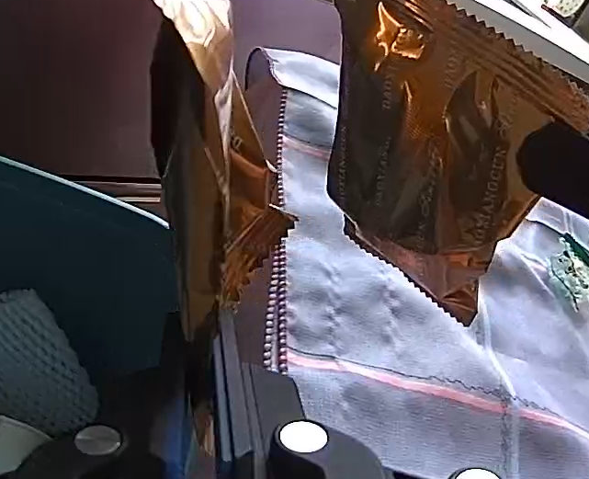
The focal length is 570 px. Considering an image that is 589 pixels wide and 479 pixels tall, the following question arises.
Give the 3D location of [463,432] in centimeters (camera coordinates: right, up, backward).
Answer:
(8.1, -9.0, -24.6)

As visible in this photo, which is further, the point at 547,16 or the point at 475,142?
the point at 547,16

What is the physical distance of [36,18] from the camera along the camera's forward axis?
455mm

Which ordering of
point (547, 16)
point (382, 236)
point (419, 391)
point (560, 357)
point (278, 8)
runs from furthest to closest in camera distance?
point (547, 16) > point (278, 8) > point (560, 357) > point (419, 391) > point (382, 236)

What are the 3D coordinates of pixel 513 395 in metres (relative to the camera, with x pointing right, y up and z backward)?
(0.117, -0.083, -0.276)

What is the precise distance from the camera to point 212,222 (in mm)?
99

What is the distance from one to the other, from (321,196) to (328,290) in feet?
0.229

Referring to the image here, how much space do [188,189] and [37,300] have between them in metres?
0.285

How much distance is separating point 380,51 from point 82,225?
22.7cm

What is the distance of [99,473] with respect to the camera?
0.074 m

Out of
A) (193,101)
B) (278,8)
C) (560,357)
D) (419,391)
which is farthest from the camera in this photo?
(278,8)

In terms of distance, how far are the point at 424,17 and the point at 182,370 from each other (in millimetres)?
109

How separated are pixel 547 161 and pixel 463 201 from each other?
0.027 metres

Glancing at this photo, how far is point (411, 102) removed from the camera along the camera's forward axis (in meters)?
0.151

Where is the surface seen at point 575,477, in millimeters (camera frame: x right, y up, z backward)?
(159, -132, -264)

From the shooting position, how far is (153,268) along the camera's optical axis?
327 mm

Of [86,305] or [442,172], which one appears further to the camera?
[86,305]

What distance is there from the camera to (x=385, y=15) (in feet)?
0.477

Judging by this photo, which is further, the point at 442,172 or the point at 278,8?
the point at 278,8

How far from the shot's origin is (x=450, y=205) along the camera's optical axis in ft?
0.516

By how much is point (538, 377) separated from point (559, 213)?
222 millimetres

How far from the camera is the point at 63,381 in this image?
1.135ft

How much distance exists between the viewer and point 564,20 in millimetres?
1633
